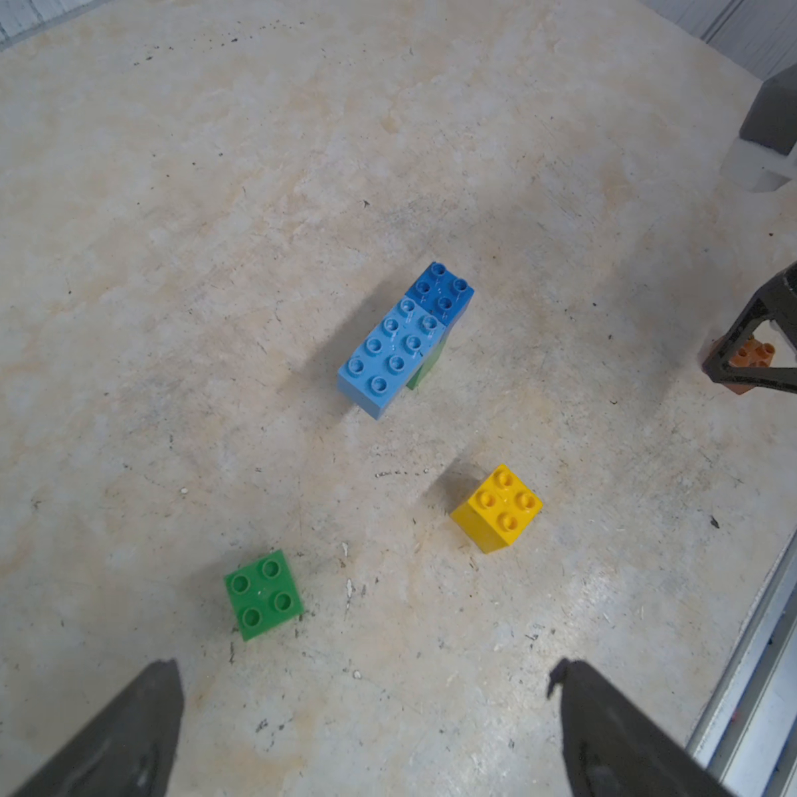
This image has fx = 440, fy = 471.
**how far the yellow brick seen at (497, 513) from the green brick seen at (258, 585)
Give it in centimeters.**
Roughly 13.1 centimeters.

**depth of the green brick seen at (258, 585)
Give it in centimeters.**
22.1 centimeters or so.

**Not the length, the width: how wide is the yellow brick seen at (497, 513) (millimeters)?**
42 millimeters

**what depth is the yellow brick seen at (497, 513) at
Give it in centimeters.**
Roughly 24.4 centimeters from the viewpoint.

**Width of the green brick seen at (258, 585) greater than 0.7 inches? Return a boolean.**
true

